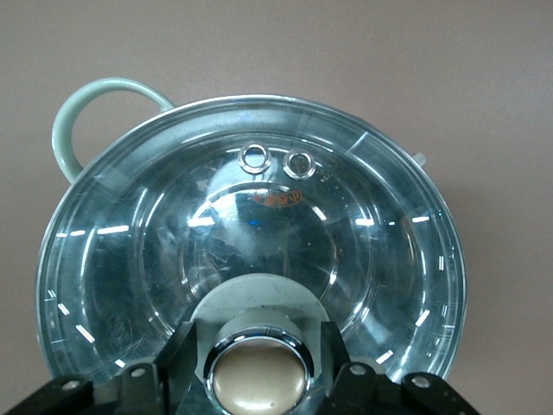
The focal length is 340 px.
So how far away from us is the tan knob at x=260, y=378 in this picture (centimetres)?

13.7 cm

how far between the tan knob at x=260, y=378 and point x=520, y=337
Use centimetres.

36.4 cm

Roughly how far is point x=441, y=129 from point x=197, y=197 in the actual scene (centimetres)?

24.2 cm

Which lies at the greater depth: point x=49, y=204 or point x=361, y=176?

point x=49, y=204

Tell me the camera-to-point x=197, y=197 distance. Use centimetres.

21.9 cm

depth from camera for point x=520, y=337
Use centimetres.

36.6 cm

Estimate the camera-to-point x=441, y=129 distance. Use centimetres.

31.9 cm

